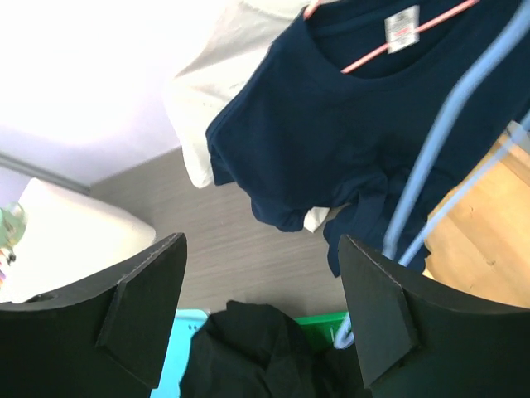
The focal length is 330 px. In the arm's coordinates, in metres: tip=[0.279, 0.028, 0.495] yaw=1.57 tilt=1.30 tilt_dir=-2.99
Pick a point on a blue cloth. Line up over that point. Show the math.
Blue cloth: at (311, 136)
Going straight down, the gripper lands at: (396, 305)
Offset right in the image ~ -0.033 m
Offset up in the image ~ 0.168 m
Image right, in the arm's axes = (cos(yaw), sin(yaw)) = (cos(1.57), sin(1.57)) = (0.001, 1.000)
Image up, in the arm's axes = (-sin(yaw), cos(yaw)) = (-1.000, 0.001)
Move = offset right * image right + offset up * image up = -0.033 * (0.001, 1.000) + 0.168 * (-1.000, 0.001) = (-0.168, -0.033) m
New position = tip + move = (0.279, 0.028) + (-0.168, -0.033) = (0.111, -0.005) m
Distance to move = sqrt((-0.168)**2 + (-0.033)**2) = 0.171 m
Already lined up (within 0.02 m)? 0.171 >= 0.02, so no
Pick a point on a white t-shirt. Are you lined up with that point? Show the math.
White t-shirt: at (247, 25)
Going straight down, the gripper lands at: (396, 305)
Offset right in the image ~ -0.062 m
Offset up in the image ~ 0.252 m
Image right, in the arm's axes = (cos(yaw), sin(yaw)) = (cos(1.57), sin(1.57)) = (0.001, 1.000)
Image up, in the arm's axes = (-sin(yaw), cos(yaw)) = (-1.000, 0.001)
Move = offset right * image right + offset up * image up = -0.062 * (0.001, 1.000) + 0.252 * (-1.000, 0.001) = (-0.252, -0.062) m
New position = tip + move = (0.279, 0.028) + (-0.252, -0.062) = (0.027, -0.034) m
Distance to move = sqrt((-0.252)**2 + (-0.062)**2) = 0.260 m
Lined up (within 0.02 m)? 0.260 >= 0.02, so no
